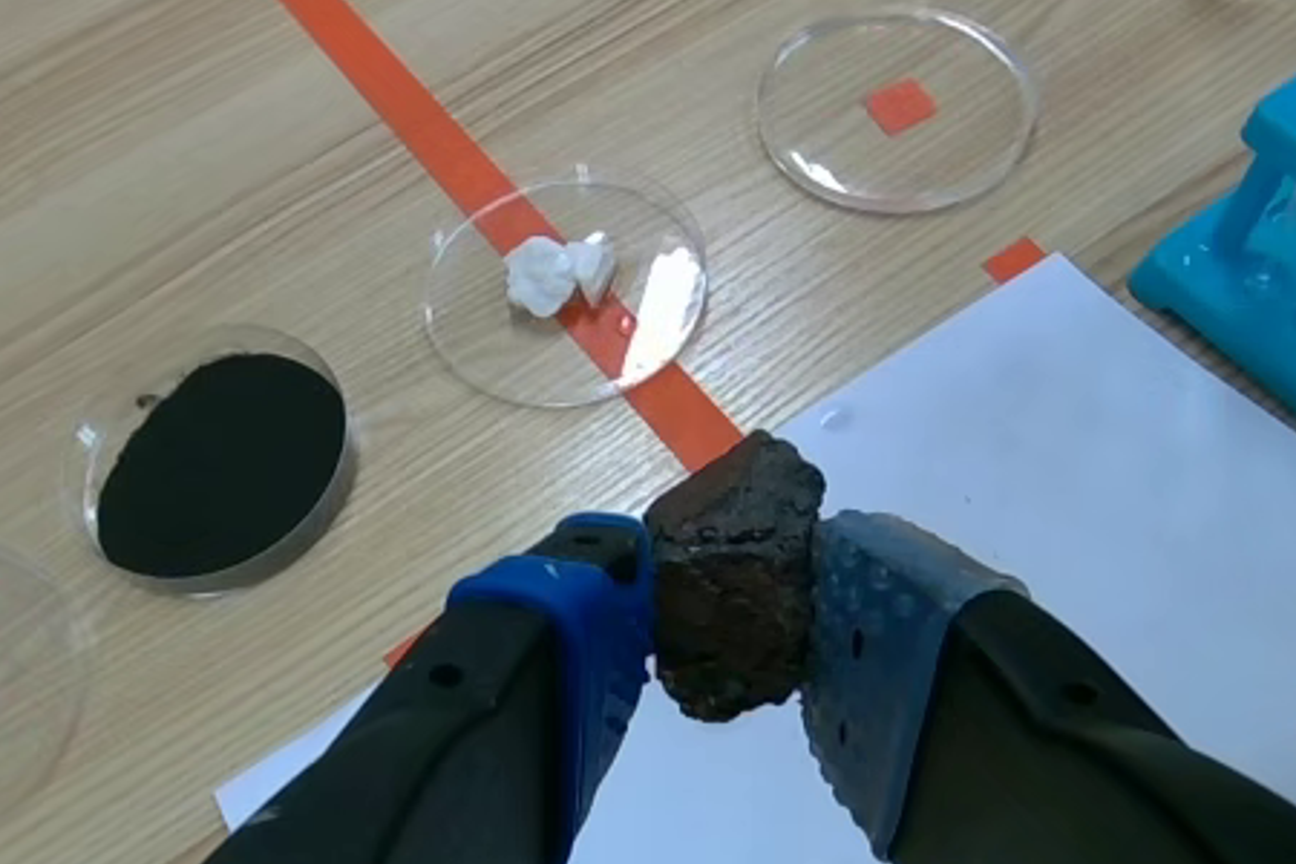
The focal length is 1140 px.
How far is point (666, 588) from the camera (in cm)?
14.0
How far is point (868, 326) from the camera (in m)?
0.35
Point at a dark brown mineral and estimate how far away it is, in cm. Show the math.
Location: (732, 571)
Opposite edges: (655, 577), (813, 577)
Size in pixels = 813 − 655 = 158 px
Real size ≈ 1.9 cm
Distance = focal length × real size ÷ size in pixels = 1140 × 1.9 ÷ 158 = 13.7 cm
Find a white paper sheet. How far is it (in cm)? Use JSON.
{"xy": [1167, 537], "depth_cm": 30.5}
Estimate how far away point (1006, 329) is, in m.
0.34
